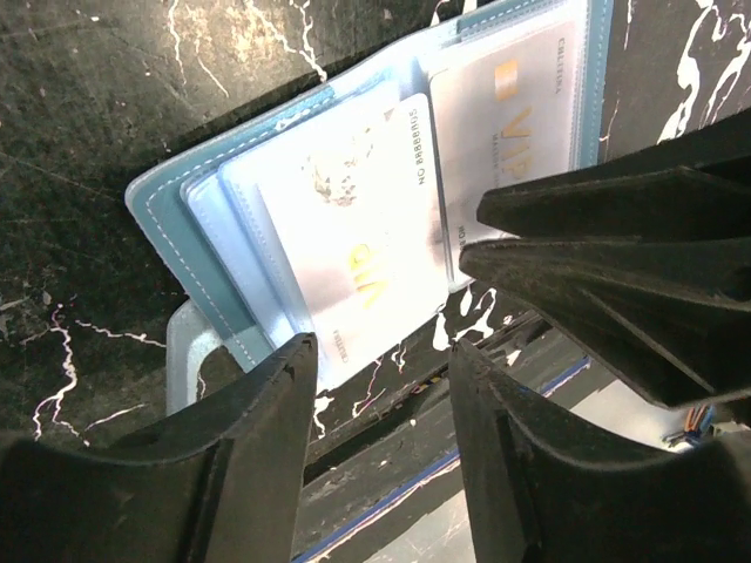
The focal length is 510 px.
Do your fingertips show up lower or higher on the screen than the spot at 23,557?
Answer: Higher.
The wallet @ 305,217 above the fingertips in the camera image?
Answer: Yes.
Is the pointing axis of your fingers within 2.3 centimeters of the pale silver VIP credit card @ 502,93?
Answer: No.
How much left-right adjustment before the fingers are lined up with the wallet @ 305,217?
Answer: Left by 2.0 centimeters.
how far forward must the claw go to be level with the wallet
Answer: 2.1 centimeters.
